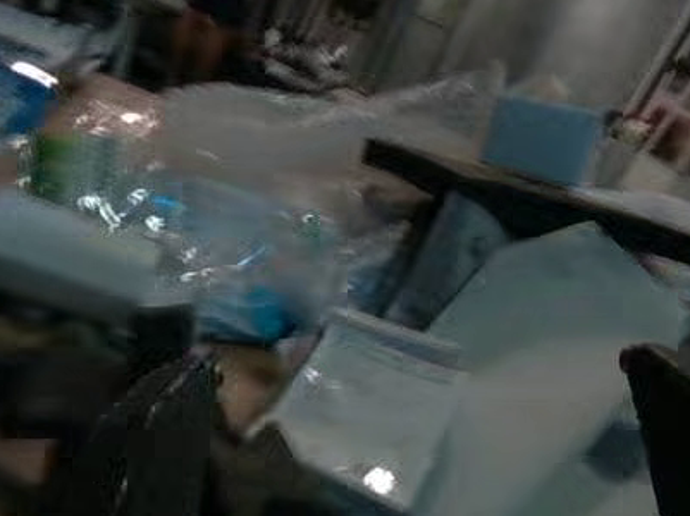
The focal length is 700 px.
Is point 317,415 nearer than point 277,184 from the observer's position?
Yes

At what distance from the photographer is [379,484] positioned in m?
0.283

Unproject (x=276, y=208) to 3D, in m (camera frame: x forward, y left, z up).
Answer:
(0.485, 0.047, 0.034)

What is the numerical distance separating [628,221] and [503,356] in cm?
15.2

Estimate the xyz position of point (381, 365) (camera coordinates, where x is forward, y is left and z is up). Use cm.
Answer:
(34.8, -1.8, -5.4)

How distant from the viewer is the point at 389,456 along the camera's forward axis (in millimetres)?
297

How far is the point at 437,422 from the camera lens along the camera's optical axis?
0.327 metres

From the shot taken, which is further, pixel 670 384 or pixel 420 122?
pixel 420 122

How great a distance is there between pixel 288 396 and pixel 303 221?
189 mm

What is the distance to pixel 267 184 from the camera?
51.3cm

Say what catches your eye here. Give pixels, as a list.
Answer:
- crinkly clear plastic bags [227,179]

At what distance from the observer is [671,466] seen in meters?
0.091

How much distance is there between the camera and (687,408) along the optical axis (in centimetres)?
8.9

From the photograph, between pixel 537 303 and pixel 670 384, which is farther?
pixel 537 303

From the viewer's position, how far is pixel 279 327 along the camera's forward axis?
1.347 ft

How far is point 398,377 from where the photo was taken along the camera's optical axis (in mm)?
344

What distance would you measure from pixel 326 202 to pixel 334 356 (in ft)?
0.574

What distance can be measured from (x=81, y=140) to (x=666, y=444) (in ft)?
1.175
